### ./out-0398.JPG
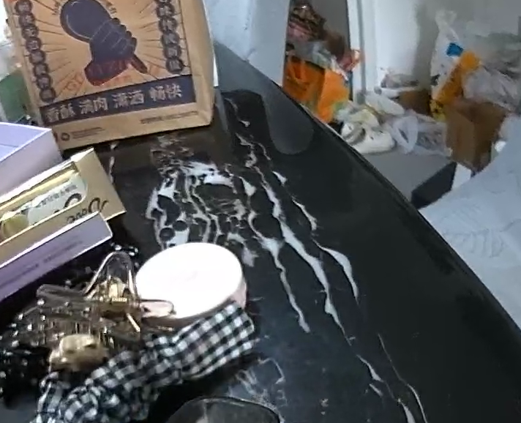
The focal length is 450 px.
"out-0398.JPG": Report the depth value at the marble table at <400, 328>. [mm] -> 191 millimetres
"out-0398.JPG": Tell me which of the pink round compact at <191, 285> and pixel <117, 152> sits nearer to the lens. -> the pink round compact at <191, 285>
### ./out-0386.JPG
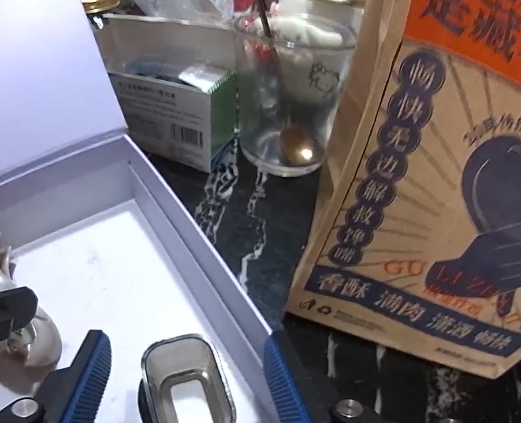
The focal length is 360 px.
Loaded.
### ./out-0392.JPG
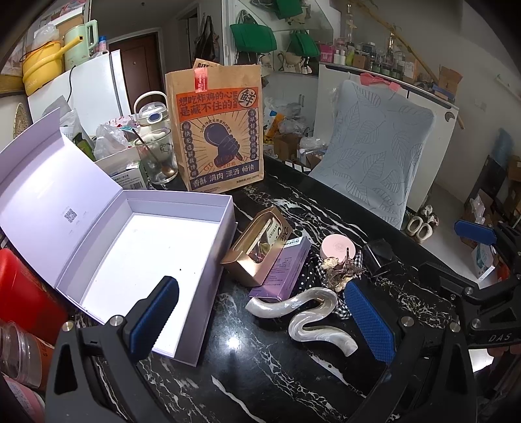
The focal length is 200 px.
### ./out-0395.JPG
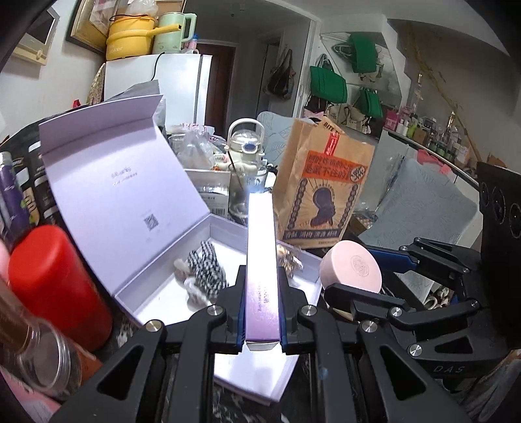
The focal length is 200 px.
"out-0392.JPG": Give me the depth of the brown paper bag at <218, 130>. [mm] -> 301 millimetres
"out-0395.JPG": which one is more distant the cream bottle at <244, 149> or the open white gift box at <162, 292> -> the cream bottle
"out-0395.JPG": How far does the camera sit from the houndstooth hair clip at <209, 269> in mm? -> 250 millimetres
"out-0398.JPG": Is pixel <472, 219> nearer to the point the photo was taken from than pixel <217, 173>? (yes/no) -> no
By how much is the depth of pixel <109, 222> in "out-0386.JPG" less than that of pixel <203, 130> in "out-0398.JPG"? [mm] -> 164 millimetres
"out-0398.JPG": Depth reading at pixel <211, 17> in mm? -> 808 millimetres
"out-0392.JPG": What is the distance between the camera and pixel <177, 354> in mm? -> 137 millimetres
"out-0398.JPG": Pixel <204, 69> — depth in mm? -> 366 millimetres
